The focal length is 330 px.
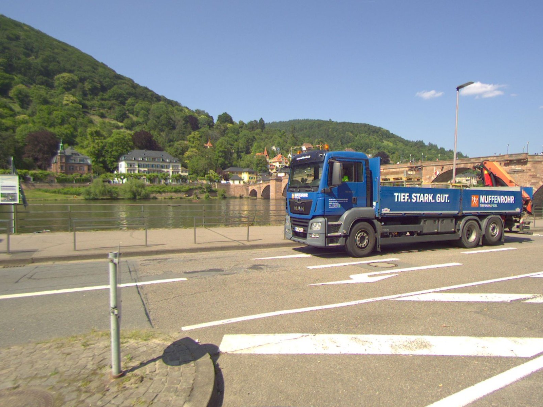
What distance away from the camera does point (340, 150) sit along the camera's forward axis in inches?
379

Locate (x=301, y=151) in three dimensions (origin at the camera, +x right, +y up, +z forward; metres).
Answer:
(0.97, 1.59, 10.54)

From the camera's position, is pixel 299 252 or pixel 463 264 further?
pixel 299 252

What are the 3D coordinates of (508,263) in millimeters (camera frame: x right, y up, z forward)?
(5804, -1413, 7978)

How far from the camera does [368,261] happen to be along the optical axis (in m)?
8.11

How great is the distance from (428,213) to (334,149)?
428cm

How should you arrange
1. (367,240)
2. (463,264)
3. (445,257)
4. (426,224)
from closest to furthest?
(463,264)
(445,257)
(367,240)
(426,224)

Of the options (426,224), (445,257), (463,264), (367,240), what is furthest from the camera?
(426,224)

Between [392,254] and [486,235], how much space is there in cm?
564

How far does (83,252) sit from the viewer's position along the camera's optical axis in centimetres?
936

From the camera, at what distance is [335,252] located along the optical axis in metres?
9.94

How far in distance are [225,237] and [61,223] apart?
6659 mm

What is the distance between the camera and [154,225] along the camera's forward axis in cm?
1508

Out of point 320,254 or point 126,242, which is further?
point 126,242

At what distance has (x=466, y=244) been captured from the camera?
11.7 m

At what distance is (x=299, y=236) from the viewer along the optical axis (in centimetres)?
1035

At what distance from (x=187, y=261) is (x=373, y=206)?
5.67 m

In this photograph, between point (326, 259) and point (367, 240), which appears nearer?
point (326, 259)

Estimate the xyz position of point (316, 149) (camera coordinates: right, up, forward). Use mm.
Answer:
(1337, 1518, 9801)

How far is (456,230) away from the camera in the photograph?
38.5 ft

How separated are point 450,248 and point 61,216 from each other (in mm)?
14251

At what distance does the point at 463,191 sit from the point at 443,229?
1.51m

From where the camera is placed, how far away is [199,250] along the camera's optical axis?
10.2 metres
